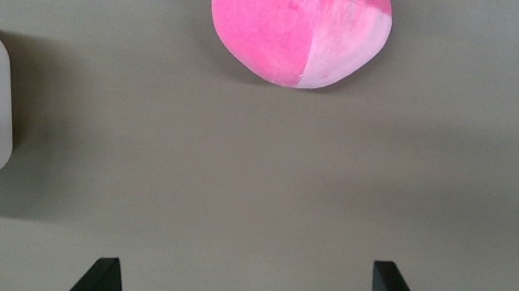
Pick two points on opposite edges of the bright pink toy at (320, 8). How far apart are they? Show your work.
Physical size ~ 17.9 cm
Edge pixels: (212, 8), (390, 8)
Apparent size = 390 - 212 = 178 px
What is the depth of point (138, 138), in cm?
55.8
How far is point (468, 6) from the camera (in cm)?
50.2
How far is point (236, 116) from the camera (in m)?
0.545
